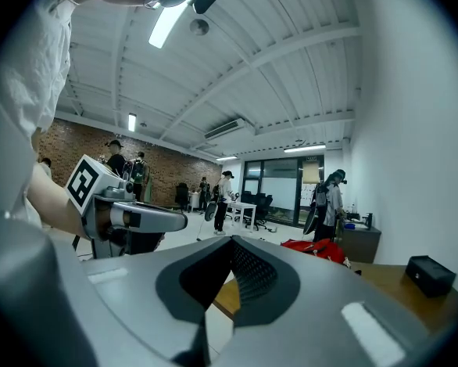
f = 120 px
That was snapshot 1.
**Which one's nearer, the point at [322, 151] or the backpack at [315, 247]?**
the backpack at [315, 247]

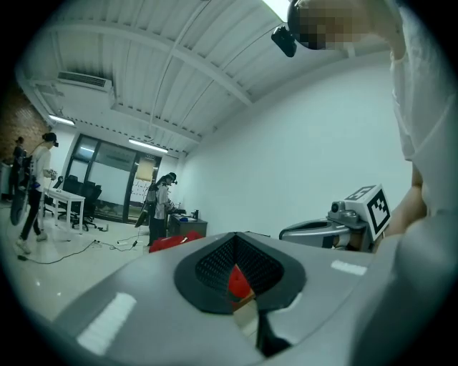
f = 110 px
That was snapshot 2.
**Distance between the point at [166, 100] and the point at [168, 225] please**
approximately 284 cm

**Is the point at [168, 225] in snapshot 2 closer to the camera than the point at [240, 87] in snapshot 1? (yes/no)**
no

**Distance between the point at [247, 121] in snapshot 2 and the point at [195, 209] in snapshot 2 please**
approximately 201 cm

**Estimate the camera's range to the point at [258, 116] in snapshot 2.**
approximately 144 cm

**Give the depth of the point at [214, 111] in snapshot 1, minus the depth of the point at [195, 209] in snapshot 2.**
40 cm

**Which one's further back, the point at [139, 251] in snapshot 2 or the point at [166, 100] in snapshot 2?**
the point at [166, 100] in snapshot 2

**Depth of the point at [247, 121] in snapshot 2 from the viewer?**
approximately 160 cm

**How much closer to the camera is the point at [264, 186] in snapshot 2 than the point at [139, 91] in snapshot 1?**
73 cm

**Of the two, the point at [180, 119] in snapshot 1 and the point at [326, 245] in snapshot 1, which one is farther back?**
the point at [180, 119] in snapshot 1

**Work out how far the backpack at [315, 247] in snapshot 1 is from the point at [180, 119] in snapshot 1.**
approximately 346 cm

